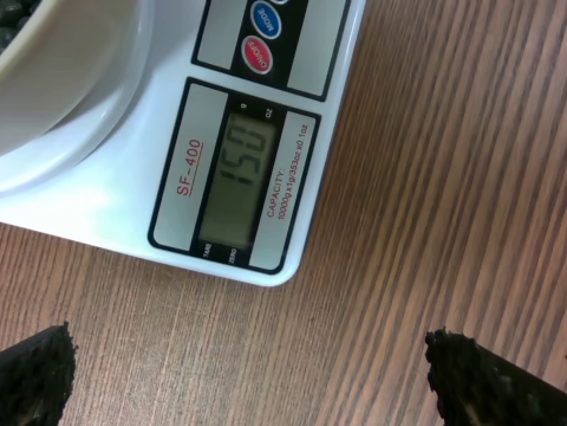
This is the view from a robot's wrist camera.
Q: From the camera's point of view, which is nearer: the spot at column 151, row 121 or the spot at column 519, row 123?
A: spot at column 151, row 121
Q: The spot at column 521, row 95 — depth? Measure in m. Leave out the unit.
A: 0.177
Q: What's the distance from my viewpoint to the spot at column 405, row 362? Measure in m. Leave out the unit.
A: 0.179
